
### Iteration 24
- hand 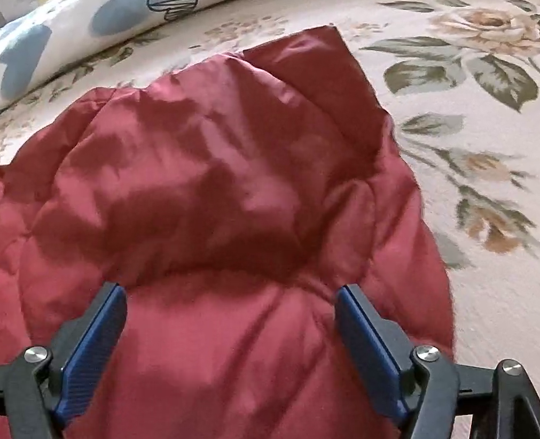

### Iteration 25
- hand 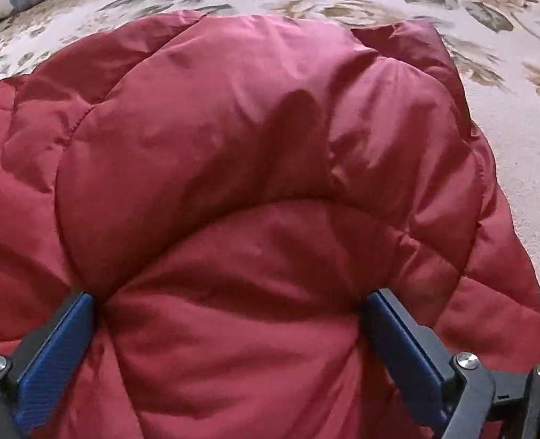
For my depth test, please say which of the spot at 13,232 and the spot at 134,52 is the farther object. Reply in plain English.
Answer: From the camera's viewpoint, the farther of the spot at 13,232 and the spot at 134,52 is the spot at 134,52.
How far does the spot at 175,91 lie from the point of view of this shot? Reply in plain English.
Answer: The photo places the spot at 175,91 at a depth of 4.7 inches.
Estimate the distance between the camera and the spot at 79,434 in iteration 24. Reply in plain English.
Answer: The photo places the spot at 79,434 in iteration 24 at a depth of 3.6 inches.
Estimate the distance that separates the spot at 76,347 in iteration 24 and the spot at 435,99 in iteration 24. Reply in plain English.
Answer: The vector from the spot at 76,347 in iteration 24 to the spot at 435,99 in iteration 24 has a length of 12.4 inches.
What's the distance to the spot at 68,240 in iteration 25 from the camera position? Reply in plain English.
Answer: The spot at 68,240 in iteration 25 lies at roughly 4.0 inches from the camera.
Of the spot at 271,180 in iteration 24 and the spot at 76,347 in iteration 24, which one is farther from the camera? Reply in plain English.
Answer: Of the two, the spot at 76,347 in iteration 24 and the spot at 271,180 in iteration 24, the farther is the spot at 271,180 in iteration 24.
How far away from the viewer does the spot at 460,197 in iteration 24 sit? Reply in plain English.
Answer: The camera sees the spot at 460,197 in iteration 24 at a depth of 8.3 inches.
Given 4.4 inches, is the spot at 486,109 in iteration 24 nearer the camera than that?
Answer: No
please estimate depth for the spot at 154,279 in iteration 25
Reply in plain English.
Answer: The depth of the spot at 154,279 in iteration 25 is 3.9 inches.
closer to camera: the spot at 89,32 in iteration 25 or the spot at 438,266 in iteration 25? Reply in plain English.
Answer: Of the spot at 89,32 in iteration 25 and the spot at 438,266 in iteration 25, the shallower in depth is the spot at 438,266 in iteration 25.
